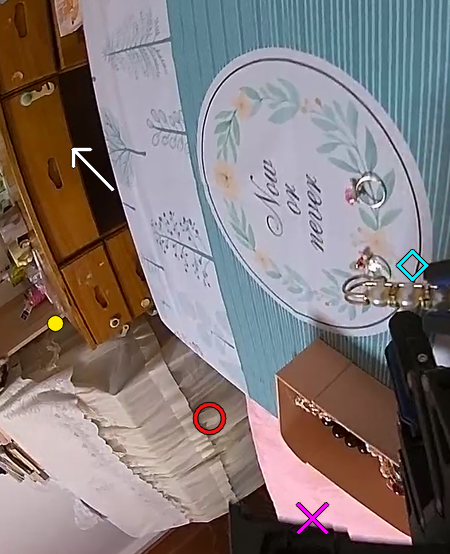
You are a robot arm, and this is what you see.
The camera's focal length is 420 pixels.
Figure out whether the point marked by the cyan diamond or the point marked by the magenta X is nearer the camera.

The point marked by the cyan diamond.

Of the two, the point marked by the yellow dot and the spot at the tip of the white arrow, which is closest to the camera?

The spot at the tip of the white arrow.

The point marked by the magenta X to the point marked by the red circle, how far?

About 65.6 centimeters.

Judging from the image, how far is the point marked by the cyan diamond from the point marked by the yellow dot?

About 148.8 centimeters.

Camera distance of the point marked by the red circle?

About 170.2 centimeters.

